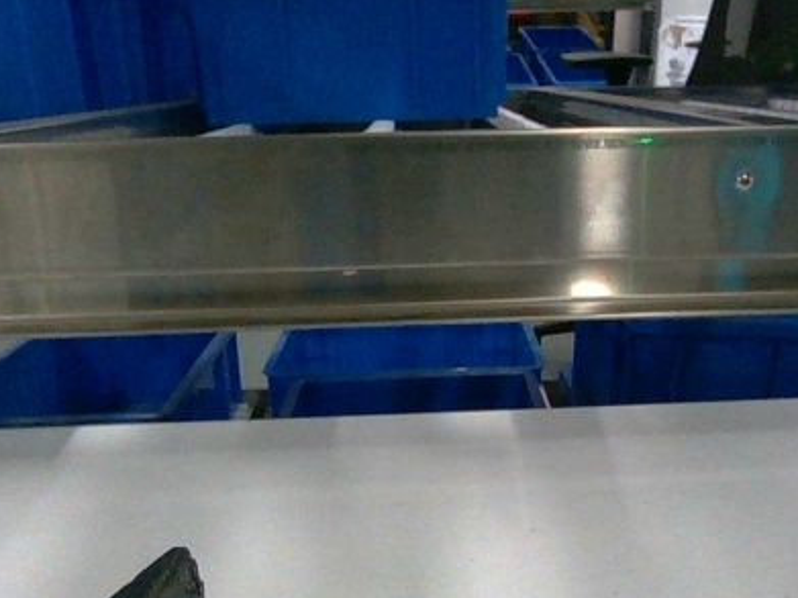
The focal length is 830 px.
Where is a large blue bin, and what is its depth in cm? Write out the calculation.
Location: (327, 31)
Opposite edges: (196, 36), (505, 28)
Apparent size = √((505 - 196)² + (36 - 28)²) = 309 px
True size ≈ 31.1 cm
Depth = focal length · true size / apparent size = 830 · 31.1 / 309 = 83.5 cm
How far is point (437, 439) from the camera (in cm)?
49.2
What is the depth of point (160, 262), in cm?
42.2
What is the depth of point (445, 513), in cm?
43.4
